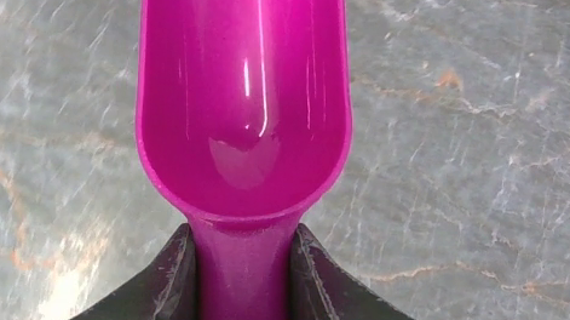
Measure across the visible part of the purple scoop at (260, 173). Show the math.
True size ≈ 4.9 cm
Endpoints: (147, 173), (339, 173)
Apparent size = 339 - 147 = 192 px
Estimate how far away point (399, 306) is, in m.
0.37
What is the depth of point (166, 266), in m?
0.11
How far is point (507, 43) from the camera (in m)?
0.35
